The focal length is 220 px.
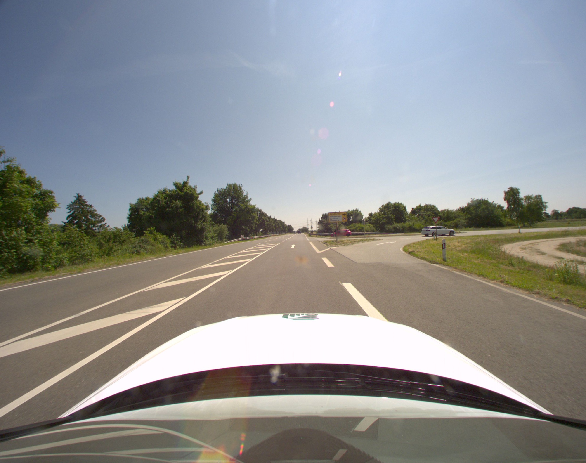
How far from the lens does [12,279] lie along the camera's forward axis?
8547mm

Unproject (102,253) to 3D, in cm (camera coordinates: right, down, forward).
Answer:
(-1381, 162, 1555)

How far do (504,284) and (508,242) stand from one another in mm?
20081

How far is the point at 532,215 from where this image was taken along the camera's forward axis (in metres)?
50.7

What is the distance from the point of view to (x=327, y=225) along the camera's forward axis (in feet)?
243

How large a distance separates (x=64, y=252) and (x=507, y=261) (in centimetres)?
2352

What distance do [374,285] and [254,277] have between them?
3819 millimetres

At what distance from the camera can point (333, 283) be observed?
638 centimetres

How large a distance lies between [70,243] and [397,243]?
2546cm

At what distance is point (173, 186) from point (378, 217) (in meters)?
57.0

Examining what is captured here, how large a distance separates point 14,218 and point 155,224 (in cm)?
1487

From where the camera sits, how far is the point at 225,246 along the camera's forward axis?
25523mm

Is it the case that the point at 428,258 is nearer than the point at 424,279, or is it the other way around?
the point at 424,279

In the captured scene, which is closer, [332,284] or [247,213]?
[332,284]

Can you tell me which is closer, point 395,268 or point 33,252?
point 395,268

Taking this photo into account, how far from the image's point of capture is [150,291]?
18.9 feet

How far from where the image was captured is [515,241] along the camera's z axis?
20798mm

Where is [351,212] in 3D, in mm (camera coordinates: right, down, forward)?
(19067, -6128, 76680)

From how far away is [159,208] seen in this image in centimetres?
2585

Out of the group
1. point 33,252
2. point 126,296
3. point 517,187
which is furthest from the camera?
point 517,187

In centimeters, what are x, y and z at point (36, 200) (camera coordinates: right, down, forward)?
(-1374, -154, 1154)

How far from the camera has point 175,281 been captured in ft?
22.9

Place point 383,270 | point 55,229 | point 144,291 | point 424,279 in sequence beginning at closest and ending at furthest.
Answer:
point 144,291
point 424,279
point 383,270
point 55,229
